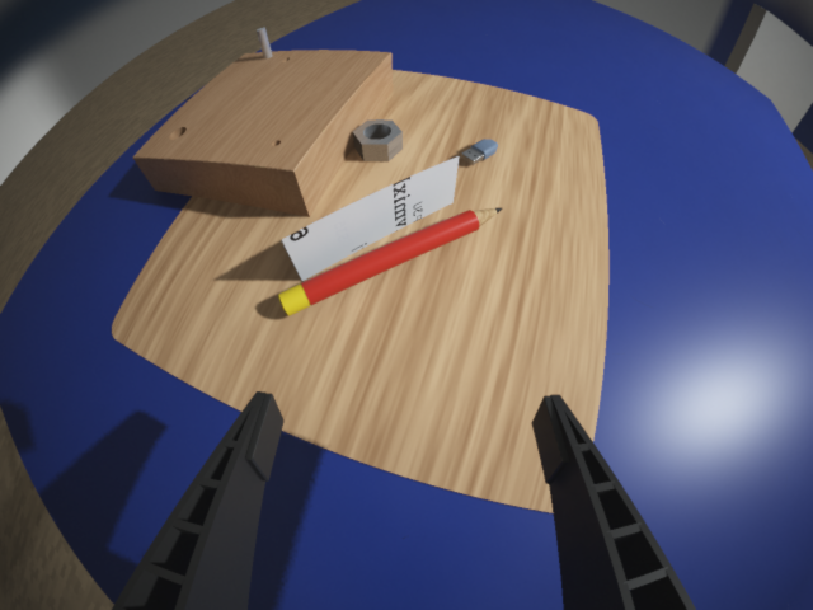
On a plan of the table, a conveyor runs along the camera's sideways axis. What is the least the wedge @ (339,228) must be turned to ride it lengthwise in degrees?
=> 33
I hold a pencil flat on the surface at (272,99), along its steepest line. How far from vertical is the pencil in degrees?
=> 90
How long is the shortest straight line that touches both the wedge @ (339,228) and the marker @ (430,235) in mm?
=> 7
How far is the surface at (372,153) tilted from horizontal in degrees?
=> 90
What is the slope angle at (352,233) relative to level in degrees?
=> 90
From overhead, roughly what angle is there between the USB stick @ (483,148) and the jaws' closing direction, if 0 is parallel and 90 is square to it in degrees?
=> 43
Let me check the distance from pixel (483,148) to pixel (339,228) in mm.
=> 131
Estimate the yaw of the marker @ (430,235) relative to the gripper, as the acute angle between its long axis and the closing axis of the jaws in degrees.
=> 29
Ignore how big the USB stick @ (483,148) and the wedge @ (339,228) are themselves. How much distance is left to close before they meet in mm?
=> 32
